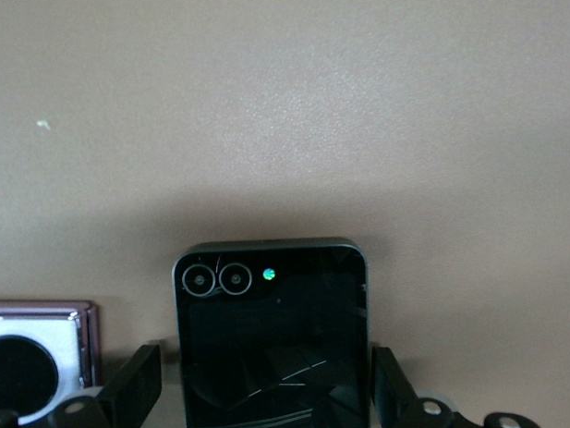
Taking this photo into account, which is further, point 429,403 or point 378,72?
point 378,72

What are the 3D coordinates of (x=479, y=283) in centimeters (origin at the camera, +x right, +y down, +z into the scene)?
(7.9, 2.8, 14.3)

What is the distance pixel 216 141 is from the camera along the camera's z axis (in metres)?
0.136

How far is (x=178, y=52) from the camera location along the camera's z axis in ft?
0.436

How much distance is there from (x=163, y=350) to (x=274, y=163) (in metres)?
0.088

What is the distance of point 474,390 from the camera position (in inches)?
5.80

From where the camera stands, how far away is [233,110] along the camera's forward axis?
13.5cm

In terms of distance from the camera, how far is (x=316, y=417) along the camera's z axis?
0.437ft

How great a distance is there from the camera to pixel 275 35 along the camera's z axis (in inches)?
5.22

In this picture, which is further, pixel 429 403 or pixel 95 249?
pixel 95 249

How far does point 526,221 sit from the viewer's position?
0.140 meters

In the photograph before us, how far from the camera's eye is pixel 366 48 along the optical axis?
0.133 metres

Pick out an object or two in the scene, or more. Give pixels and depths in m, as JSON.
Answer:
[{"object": "small dark phone", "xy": [272, 340], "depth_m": 0.130}]

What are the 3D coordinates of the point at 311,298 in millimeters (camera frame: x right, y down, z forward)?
(10, 30, 129)

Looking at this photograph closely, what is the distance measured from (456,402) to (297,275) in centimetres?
9.1

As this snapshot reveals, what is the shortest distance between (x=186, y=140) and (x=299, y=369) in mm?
96
